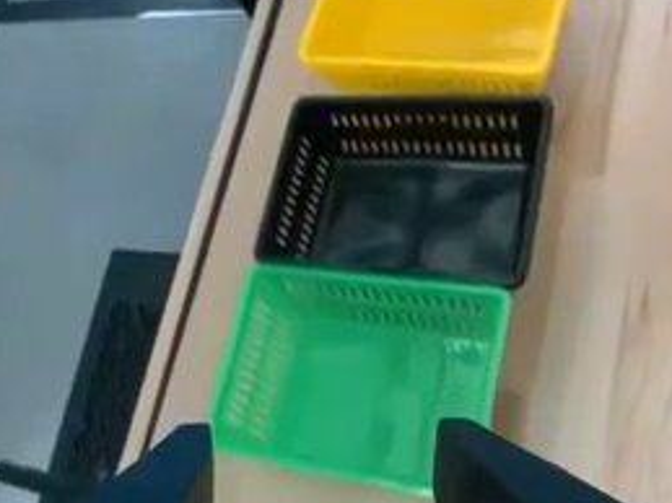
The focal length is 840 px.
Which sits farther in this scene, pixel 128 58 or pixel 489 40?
pixel 128 58

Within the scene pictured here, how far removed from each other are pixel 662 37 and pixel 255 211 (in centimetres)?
29.7

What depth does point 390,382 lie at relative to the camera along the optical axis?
50.8cm

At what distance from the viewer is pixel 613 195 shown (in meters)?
0.56

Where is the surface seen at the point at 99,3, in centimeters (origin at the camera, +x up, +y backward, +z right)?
(60.7, -205.8, -58.3)

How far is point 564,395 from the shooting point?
1.695 ft

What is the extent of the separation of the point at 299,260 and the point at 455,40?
19.5 centimetres

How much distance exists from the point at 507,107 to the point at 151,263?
0.58 m

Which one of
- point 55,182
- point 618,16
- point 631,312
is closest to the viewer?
point 631,312

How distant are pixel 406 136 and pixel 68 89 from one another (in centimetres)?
160.5

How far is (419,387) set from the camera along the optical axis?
0.50 m

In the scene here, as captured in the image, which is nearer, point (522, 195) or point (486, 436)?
point (486, 436)

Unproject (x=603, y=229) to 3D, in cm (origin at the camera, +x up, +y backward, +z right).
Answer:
(1.3, -55.4, 16.6)

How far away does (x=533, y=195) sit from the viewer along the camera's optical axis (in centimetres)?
48.3

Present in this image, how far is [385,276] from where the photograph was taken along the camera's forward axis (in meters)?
0.48

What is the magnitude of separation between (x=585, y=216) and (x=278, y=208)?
19.7 centimetres

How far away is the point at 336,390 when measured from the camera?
0.52 meters

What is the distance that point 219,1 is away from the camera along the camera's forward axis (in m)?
1.93

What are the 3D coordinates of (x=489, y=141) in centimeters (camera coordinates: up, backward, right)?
(6.6, -53.0, 9.1)

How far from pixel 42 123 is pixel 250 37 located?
55.26 inches

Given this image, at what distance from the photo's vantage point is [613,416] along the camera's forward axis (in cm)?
50.4

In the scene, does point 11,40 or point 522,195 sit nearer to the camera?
point 522,195

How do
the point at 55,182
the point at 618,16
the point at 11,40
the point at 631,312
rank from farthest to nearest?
the point at 11,40 → the point at 55,182 → the point at 618,16 → the point at 631,312
